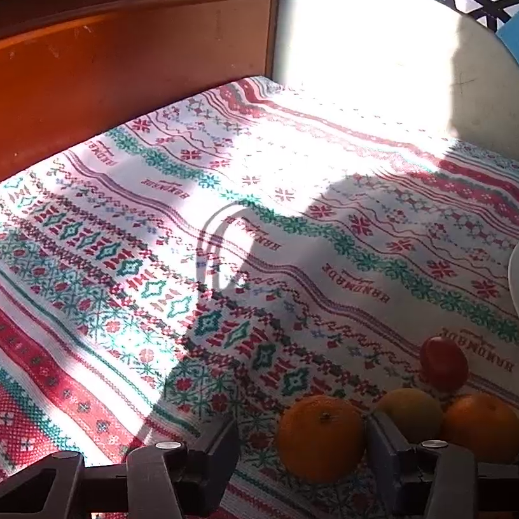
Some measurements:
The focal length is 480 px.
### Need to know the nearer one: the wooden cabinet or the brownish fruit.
the brownish fruit

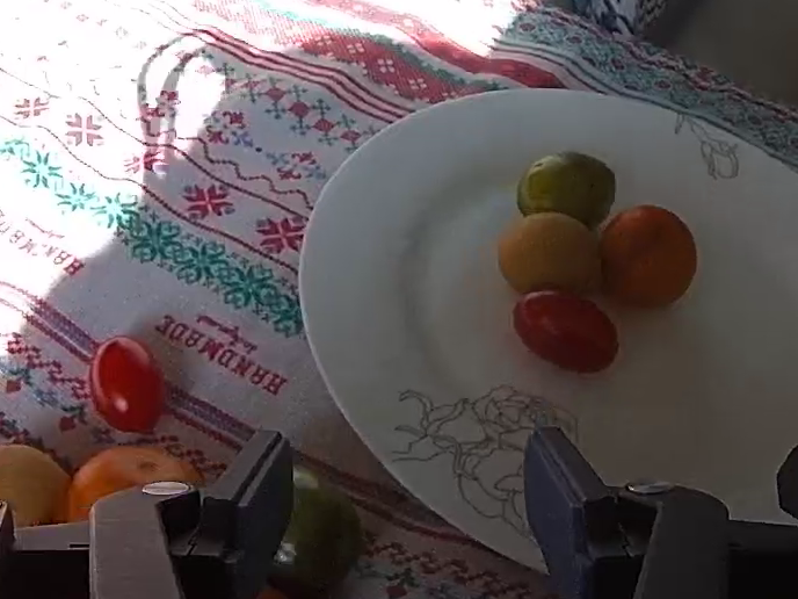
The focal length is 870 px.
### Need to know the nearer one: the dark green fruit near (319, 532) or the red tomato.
the dark green fruit

